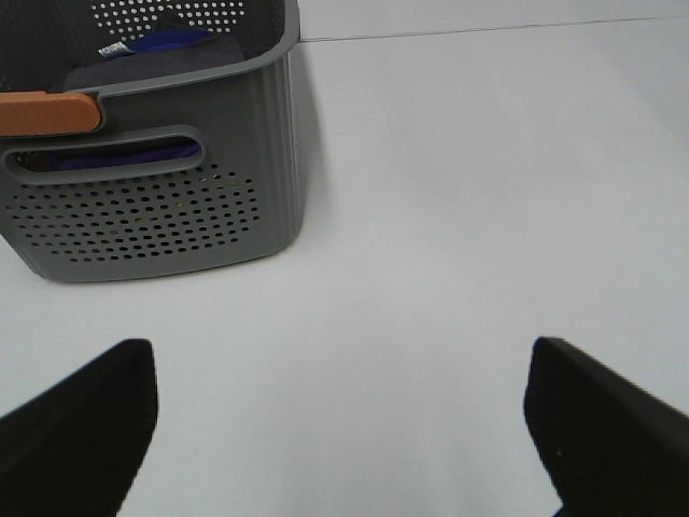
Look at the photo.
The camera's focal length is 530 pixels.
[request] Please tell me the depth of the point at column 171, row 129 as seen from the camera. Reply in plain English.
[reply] The point at column 171, row 129 sits about 31.1 cm away.
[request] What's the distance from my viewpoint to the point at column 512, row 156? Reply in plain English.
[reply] I'd estimate 51.0 cm.
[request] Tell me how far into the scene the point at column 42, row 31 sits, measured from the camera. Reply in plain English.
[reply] Somewhere near 51.8 cm.
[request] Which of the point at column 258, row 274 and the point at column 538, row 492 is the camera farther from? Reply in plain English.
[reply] The point at column 258, row 274 is farther.
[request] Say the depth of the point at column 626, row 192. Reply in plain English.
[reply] About 47.8 cm from the camera.
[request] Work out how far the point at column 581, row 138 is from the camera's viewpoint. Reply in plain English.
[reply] It's roughly 52.4 cm from the lens.
